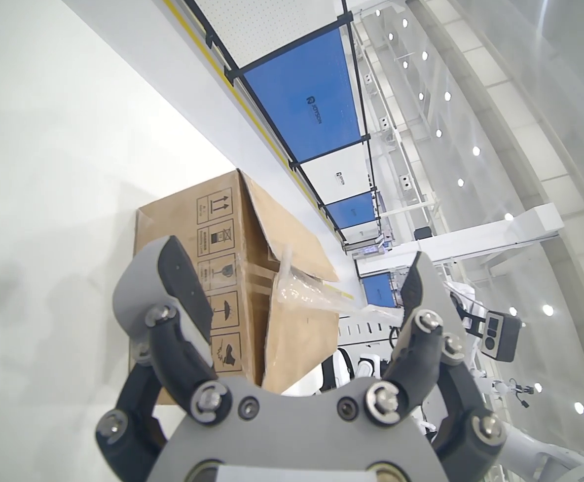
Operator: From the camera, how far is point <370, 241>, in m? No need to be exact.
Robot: 6.38
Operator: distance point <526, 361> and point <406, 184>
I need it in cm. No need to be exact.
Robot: 553
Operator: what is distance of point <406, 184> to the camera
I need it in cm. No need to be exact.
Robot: 700
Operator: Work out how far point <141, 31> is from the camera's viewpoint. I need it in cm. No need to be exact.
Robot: 128
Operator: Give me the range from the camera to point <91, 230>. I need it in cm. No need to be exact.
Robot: 26
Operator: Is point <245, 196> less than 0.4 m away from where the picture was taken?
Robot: yep
